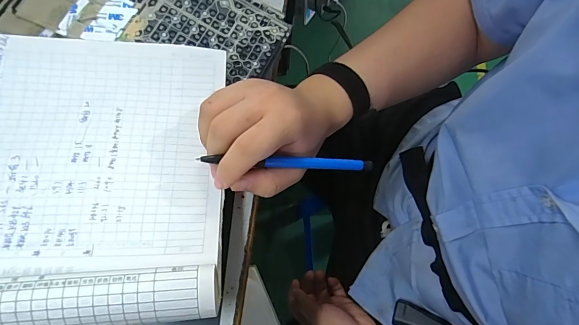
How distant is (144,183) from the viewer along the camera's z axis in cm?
27.4

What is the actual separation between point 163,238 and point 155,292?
4.3cm

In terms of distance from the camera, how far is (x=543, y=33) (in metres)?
0.251

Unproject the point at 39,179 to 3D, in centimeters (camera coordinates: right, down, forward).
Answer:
(-18.6, 1.3, 26.6)

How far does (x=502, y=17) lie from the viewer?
12.66 inches

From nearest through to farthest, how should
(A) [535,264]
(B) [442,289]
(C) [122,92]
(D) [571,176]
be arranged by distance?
1. (D) [571,176]
2. (A) [535,264]
3. (C) [122,92]
4. (B) [442,289]

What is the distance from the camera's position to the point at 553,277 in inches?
9.67

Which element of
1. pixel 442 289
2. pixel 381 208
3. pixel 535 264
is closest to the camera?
pixel 535 264

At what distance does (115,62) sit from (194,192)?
13.3 cm

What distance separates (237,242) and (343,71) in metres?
0.187

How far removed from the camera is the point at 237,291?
28.8 centimetres

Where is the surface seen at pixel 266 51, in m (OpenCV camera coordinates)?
(-0.021, -0.103, 0.332)

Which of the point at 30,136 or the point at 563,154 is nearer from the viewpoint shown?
the point at 563,154

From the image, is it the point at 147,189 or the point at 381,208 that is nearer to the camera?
the point at 147,189

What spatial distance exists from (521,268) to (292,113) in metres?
0.220

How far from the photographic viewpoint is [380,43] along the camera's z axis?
356mm

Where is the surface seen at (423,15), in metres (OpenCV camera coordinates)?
(0.135, -0.149, 0.362)

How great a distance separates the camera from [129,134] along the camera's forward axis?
0.938 feet

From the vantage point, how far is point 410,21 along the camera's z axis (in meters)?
0.362

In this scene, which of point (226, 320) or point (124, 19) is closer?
point (226, 320)

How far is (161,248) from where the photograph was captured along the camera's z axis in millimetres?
255

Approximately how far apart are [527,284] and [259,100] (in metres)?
0.250

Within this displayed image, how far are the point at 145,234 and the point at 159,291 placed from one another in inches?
1.92
